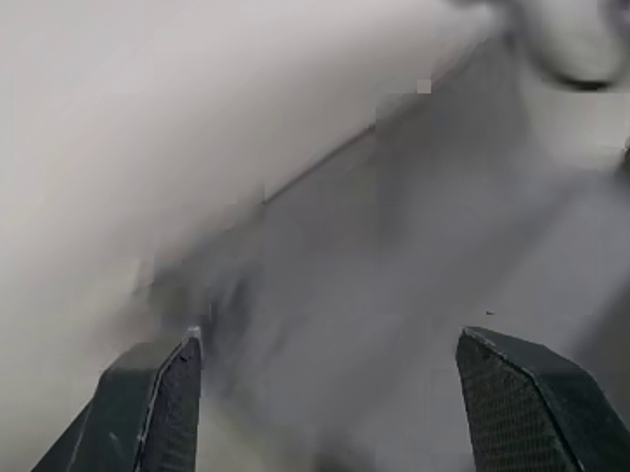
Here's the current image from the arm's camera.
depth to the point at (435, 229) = 22.6cm
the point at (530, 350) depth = 9.1cm
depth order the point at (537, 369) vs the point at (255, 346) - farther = the point at (255, 346)
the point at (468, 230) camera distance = 22.6cm
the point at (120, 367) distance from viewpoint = 7.9cm
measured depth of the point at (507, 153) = 24.9cm
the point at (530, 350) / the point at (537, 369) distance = 1.0cm
